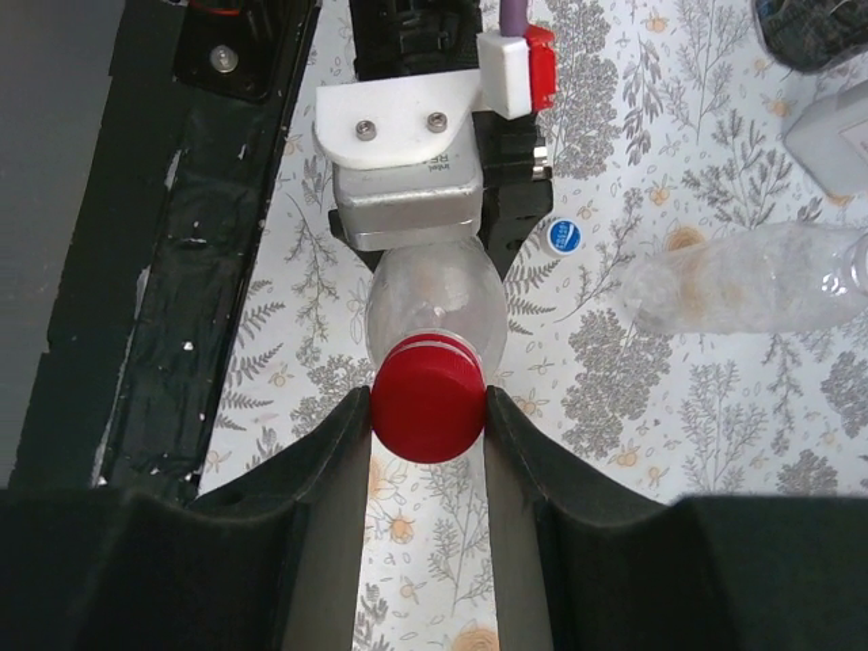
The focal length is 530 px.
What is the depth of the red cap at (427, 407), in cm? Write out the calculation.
True size ≈ 3.6 cm
Edge pixels: (427, 332), (427, 463)
Size in pixels = 463 − 332 = 131 px
Depth = focal length × true size / size in pixels = 530 × 3.6 / 131 = 14.6 cm
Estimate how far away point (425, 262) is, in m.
0.189
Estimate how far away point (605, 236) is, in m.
0.435
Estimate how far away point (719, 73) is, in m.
0.452
